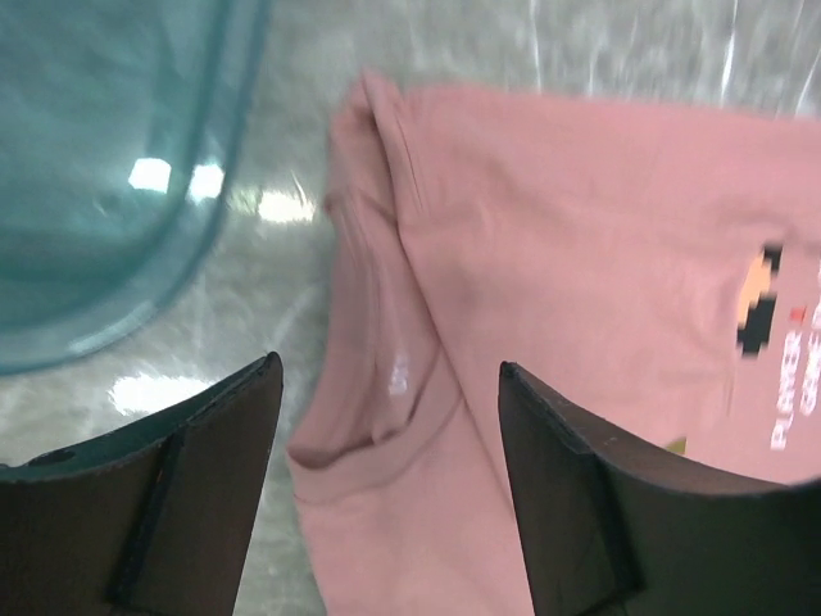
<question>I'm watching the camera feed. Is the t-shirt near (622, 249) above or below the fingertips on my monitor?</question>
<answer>In the picture, the t-shirt near (622, 249) is above the fingertips.</answer>
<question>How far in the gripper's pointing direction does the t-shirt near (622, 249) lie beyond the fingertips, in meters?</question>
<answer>Around 0.133 meters forward.</answer>
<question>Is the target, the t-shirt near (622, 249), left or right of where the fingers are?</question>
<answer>I'd say right.</answer>
